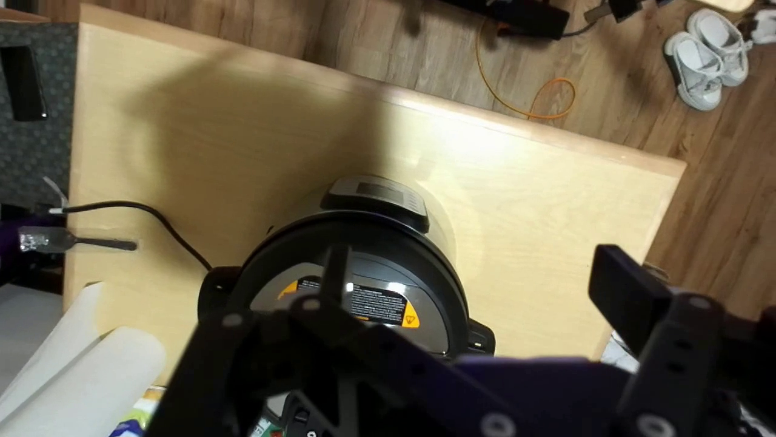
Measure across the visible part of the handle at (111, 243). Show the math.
Physical size ≈ 9.5 cm
Edge pixels: (76, 238), (137, 247)
Size in pixels = √((137 − 76)² + (247 − 238)²) = 62 px
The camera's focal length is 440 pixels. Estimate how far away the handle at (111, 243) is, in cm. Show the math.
Distance from the camera = focal length × physical size ÷ size in pixels = 440 × 9.5 ÷ 62 = 67.4 cm
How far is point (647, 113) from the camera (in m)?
1.425
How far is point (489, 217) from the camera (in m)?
0.690
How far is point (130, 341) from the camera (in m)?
0.734
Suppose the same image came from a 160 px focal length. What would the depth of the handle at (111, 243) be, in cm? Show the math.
Distance from the camera = focal length × physical size ÷ size in pixels = 160 × 9.5 ÷ 62 = 24.5 cm
